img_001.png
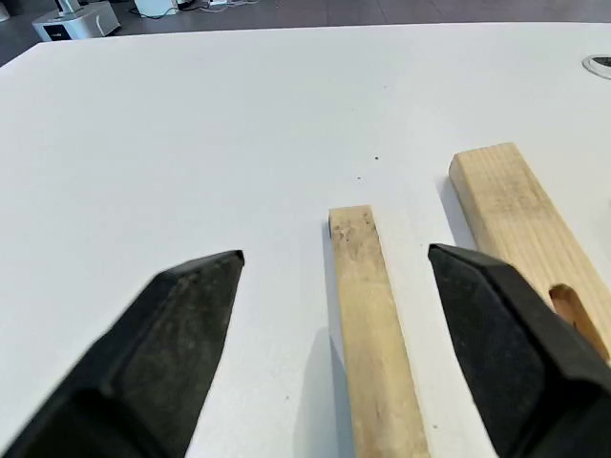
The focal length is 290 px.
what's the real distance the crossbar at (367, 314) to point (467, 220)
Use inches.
3.7
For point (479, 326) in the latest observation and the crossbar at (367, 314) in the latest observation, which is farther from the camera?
crossbar at (367, 314) in the latest observation
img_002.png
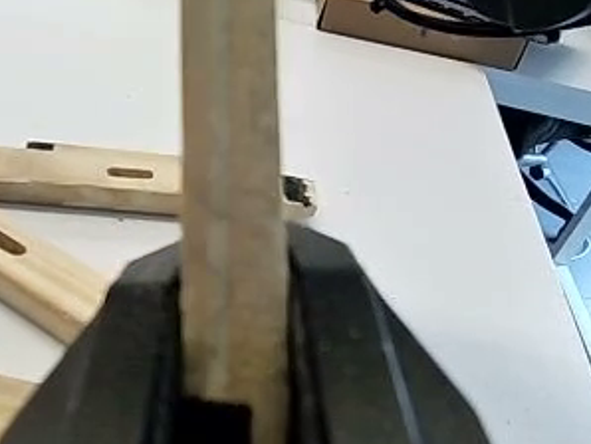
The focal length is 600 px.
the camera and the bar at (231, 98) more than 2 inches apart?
yes
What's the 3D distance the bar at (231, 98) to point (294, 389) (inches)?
1.4
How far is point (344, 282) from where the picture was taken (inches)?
2.9
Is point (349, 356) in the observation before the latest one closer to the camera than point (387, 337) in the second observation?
no
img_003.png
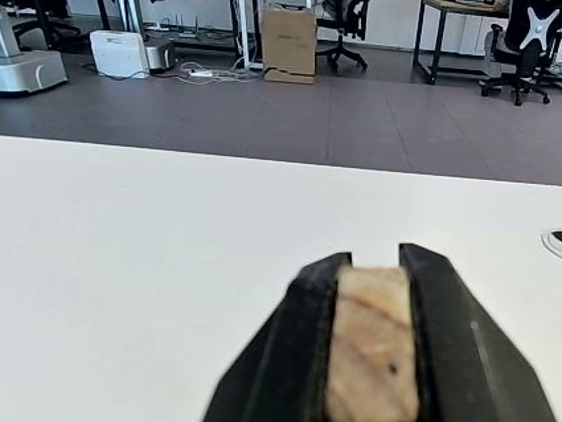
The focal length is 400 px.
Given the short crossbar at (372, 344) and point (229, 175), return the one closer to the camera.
short crossbar at (372, 344)
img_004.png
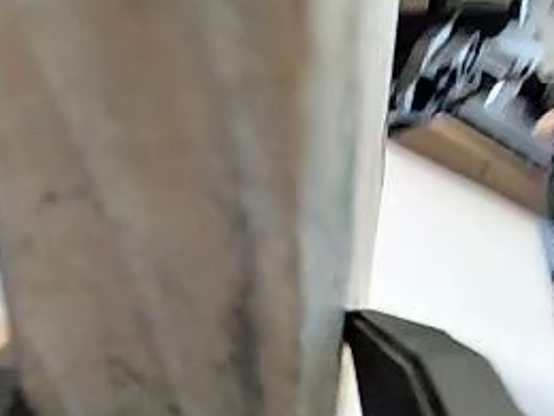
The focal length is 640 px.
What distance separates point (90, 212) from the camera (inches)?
2.5
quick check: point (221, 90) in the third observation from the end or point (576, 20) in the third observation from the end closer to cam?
point (221, 90) in the third observation from the end
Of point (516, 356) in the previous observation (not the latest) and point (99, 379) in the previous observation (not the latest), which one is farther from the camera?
point (99, 379) in the previous observation (not the latest)
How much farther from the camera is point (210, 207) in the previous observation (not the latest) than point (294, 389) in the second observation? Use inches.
13.7
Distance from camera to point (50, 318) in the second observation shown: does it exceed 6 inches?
yes
